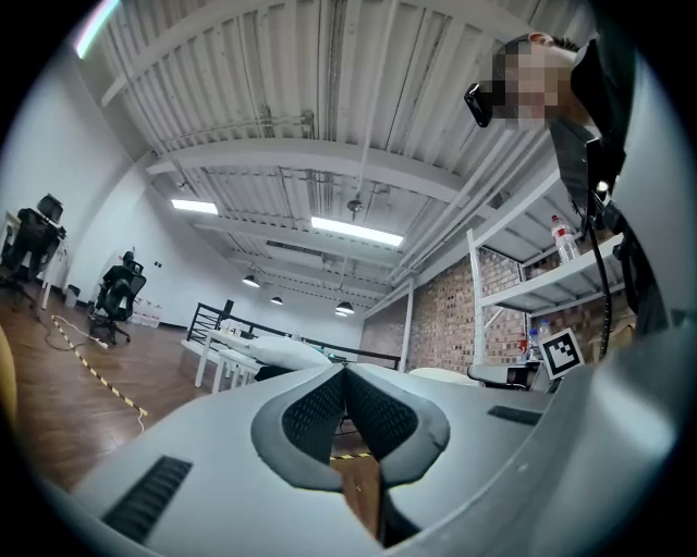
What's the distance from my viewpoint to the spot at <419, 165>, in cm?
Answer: 148.8
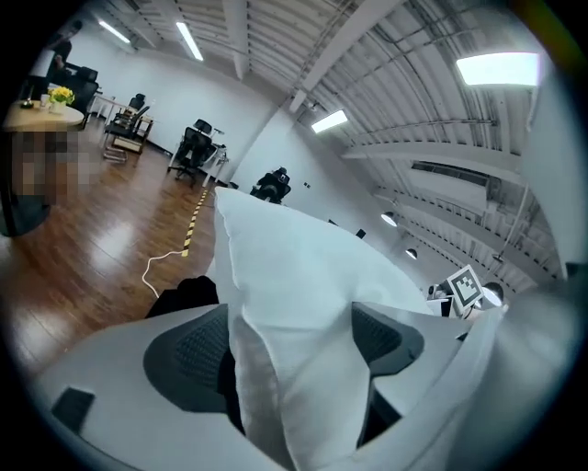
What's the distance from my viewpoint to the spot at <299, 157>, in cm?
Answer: 357.7
